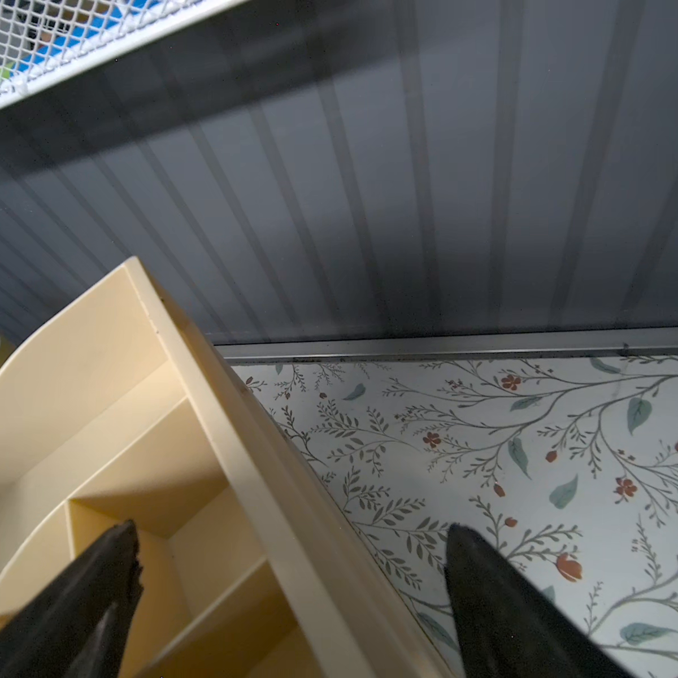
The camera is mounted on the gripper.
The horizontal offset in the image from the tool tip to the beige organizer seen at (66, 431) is 0.126m to the left.
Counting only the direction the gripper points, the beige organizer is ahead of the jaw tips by 0.098m.
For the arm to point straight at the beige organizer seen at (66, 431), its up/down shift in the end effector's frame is 0.048m down.
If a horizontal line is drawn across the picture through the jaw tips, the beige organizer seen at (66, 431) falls above it.
